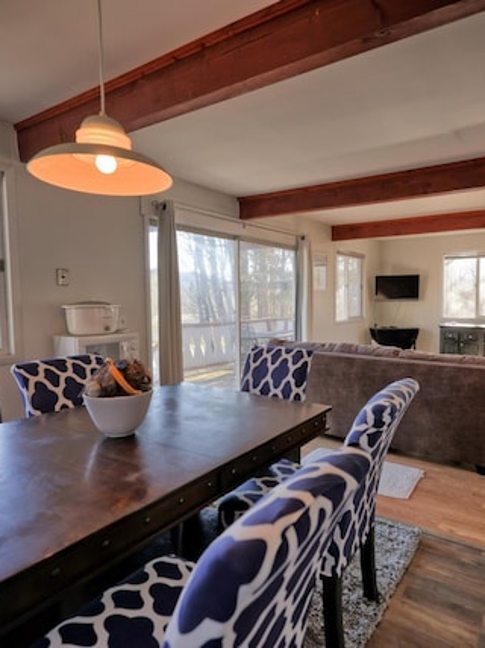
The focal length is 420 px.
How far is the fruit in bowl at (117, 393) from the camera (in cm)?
151.0
